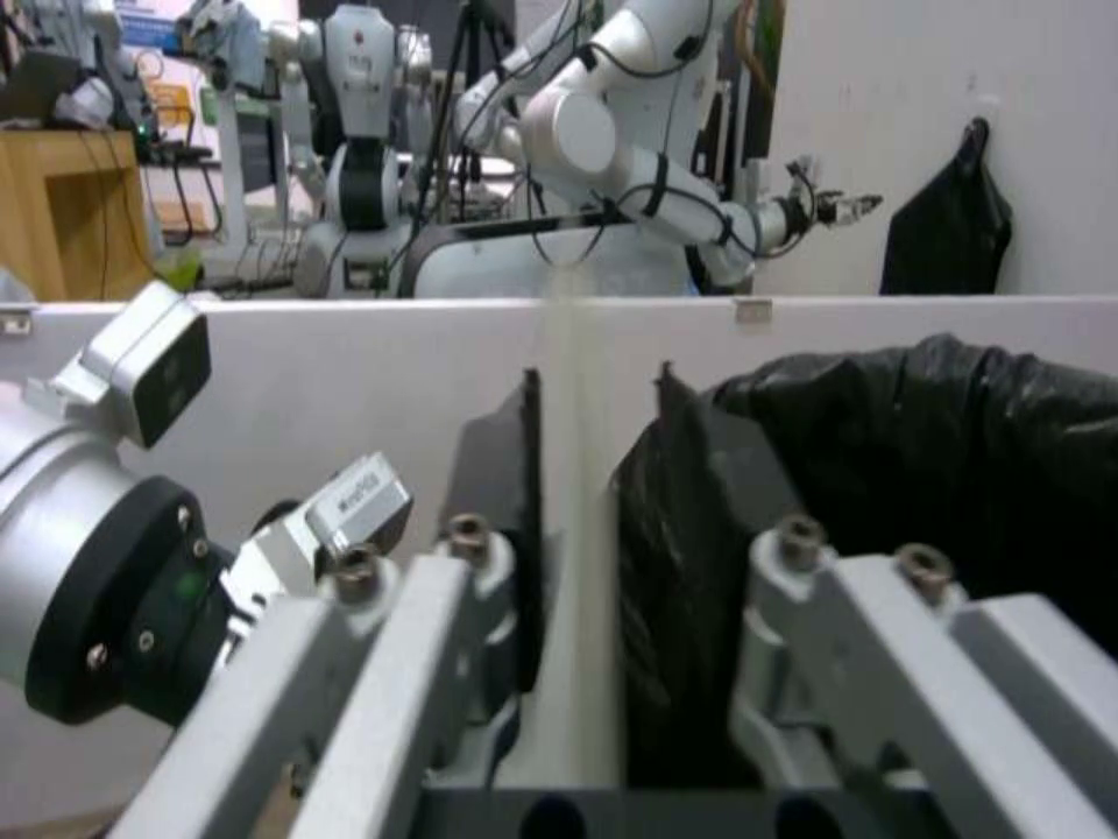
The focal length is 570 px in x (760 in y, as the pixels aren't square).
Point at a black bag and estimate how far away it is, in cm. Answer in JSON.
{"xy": [949, 237], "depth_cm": 122.8}
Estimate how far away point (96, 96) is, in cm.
197.0
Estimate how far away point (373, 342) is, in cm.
51.6
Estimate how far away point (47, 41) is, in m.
2.18
